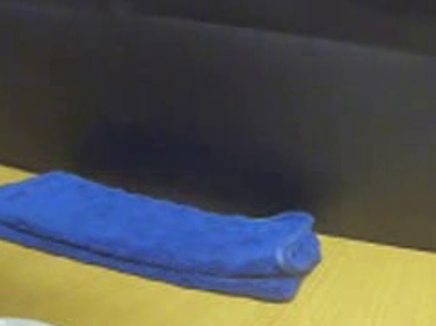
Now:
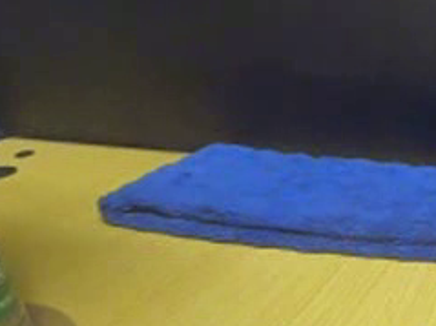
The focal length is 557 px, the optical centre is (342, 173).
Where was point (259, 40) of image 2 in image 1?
[95, 95]
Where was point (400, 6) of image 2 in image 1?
[196, 82]
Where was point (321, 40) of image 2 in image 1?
[137, 102]
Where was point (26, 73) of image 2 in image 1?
out of view
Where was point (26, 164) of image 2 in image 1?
out of view
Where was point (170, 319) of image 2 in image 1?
out of view
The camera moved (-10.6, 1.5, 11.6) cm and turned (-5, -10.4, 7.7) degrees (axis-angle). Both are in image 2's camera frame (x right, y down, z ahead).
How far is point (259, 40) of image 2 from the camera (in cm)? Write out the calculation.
Match in image 1: (95, 95)
Lens distortion: too large to triangulate
Depth by eye ≈ 45.6 cm
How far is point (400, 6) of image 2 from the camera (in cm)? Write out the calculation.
Match in image 1: (196, 82)
Lens distortion: too large to triangulate
Depth by eye ≈ 40.6 cm
